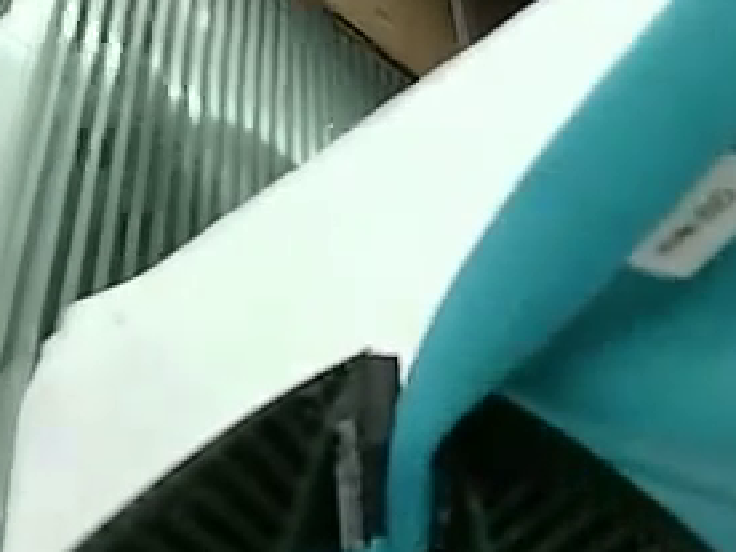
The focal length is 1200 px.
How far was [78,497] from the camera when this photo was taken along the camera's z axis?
650 mm

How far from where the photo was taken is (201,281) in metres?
0.679

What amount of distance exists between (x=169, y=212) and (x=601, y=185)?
100.7 centimetres

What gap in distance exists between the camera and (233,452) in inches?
4.41

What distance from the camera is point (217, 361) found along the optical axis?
2.055ft

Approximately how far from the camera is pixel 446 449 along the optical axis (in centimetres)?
11.9

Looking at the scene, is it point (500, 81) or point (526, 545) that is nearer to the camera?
point (526, 545)

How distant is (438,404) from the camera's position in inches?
4.65

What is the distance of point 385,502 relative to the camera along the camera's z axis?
123mm

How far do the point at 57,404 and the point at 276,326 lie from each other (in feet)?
0.587

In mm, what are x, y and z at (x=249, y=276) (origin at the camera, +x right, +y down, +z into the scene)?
(-63, 0, 649)

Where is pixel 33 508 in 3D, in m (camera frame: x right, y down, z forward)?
(-0.179, 0.124, 0.672)

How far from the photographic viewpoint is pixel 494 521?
103mm

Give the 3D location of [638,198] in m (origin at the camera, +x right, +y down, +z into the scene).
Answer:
(0.025, -0.007, 0.109)

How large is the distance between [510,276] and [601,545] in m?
0.027

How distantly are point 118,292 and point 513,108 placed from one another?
0.956 feet

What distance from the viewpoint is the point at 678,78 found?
105 millimetres

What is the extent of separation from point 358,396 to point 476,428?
1.4 centimetres

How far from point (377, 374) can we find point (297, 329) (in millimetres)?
469
